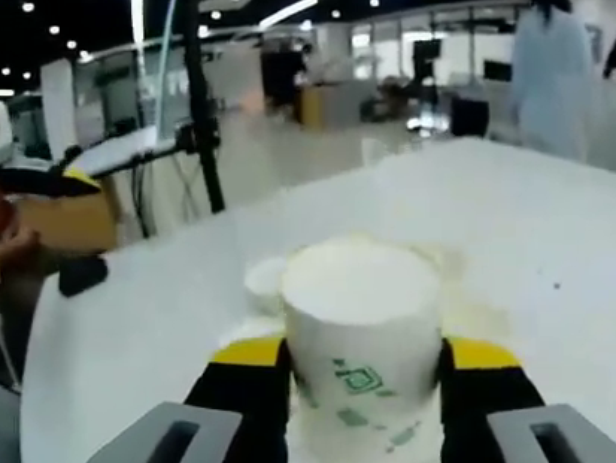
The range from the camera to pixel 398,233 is 44 cm.
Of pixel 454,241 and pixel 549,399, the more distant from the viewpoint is pixel 454,241.
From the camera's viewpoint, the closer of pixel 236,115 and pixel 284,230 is pixel 284,230.
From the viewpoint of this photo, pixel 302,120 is 511 cm away.
